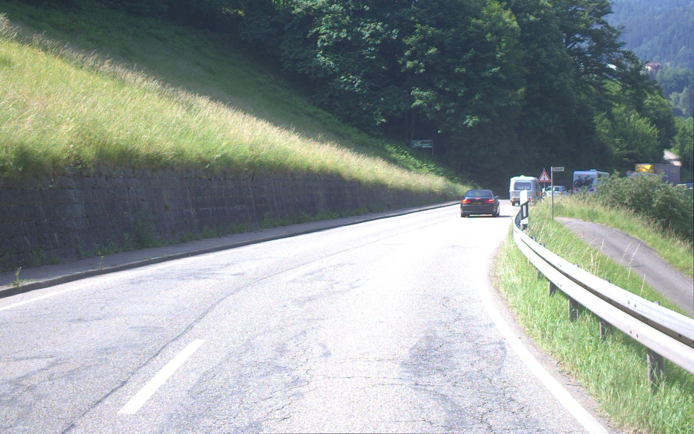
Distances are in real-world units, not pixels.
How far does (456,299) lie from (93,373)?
717cm

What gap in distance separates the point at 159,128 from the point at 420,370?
2335cm

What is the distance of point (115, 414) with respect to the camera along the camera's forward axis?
8460mm

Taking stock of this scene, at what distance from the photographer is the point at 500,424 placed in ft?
26.4

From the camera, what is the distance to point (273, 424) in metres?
8.05

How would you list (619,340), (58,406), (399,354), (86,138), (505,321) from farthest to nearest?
1. (86,138)
2. (505,321)
3. (399,354)
4. (619,340)
5. (58,406)

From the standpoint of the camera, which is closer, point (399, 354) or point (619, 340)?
point (619, 340)

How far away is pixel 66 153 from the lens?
2539cm

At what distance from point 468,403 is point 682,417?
5.92ft

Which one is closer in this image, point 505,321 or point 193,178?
point 505,321

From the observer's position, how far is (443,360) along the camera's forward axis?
35.9 ft

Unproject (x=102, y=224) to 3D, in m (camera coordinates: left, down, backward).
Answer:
(5.26, 0.26, -26.93)

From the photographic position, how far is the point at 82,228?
25.8 m

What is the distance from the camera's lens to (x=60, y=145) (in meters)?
25.1

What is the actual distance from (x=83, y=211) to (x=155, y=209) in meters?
3.63

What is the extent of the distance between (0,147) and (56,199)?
2.56 metres

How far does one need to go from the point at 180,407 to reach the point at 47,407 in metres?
0.93

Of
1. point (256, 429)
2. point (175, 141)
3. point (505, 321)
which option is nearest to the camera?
point (256, 429)

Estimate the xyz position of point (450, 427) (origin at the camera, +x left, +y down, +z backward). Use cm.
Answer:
(-67, 137, -792)

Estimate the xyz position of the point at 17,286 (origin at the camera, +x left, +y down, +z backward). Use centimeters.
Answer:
(505, 112, -1909)

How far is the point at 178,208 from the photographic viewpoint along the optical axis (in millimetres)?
32658

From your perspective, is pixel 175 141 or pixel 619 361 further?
pixel 175 141

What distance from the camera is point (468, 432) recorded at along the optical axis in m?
7.77
